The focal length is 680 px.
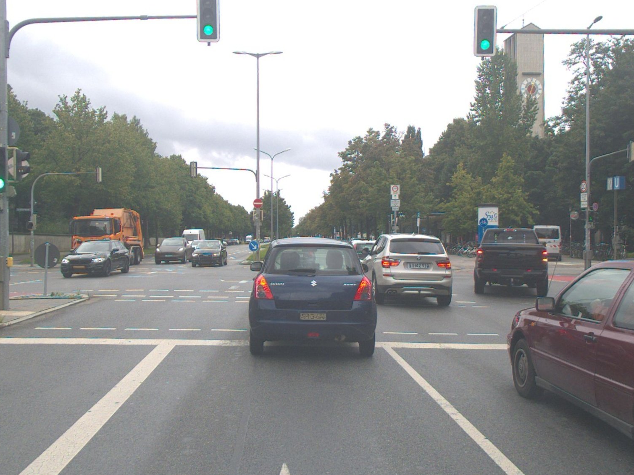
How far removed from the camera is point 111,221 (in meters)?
38.3

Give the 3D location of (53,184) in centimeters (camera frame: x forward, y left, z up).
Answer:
(5175, 2036, 386)

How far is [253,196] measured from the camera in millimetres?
42659

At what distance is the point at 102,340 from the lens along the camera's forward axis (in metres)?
9.77

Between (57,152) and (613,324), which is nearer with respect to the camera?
(613,324)

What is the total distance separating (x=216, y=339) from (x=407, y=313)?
541cm

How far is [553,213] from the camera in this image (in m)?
65.3

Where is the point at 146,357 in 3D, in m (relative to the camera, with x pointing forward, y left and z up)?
(8.44, 2.14, -1.43)

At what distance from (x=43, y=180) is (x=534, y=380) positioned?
169ft

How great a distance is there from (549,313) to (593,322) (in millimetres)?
743

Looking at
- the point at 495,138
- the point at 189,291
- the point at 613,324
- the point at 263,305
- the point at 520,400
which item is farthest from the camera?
the point at 495,138

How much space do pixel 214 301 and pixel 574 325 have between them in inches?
443

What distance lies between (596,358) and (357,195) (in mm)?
59465

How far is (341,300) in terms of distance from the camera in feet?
27.2

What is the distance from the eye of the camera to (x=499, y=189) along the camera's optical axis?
49.3 m

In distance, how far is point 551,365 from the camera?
6.18m

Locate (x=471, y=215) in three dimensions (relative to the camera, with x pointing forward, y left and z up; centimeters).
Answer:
(5741, -1293, 176)

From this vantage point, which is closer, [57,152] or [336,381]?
[336,381]

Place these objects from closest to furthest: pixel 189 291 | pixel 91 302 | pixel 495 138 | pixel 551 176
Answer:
pixel 91 302
pixel 189 291
pixel 551 176
pixel 495 138

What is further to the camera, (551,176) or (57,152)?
(551,176)

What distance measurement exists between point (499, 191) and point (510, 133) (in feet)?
79.8

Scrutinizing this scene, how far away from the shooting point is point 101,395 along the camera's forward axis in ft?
21.5

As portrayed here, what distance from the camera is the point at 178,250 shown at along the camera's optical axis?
4300 centimetres
